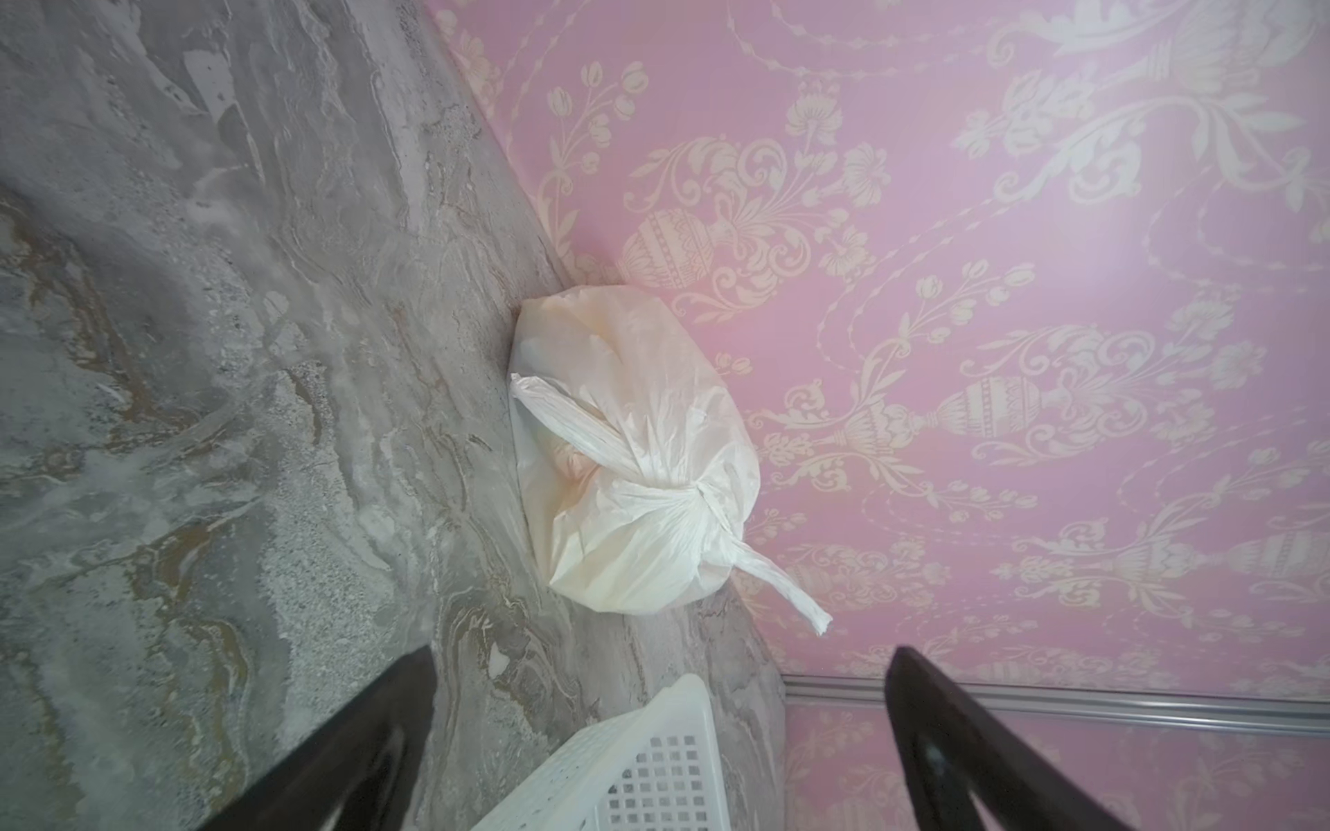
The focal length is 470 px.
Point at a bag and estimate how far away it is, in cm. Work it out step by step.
Pixel: (639, 480)
Endpoints: (530, 531), (747, 435)
Apparent span = sqrt((747 - 530)**2 + (531 - 435)**2) = 237 px
True span ~ 18.8 cm
Distance from the camera = focal length * true span / apparent span = 470 * 18.8 / 237 = 37.3 cm
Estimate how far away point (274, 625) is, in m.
0.221
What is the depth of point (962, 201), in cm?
41.3
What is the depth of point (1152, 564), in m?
0.598
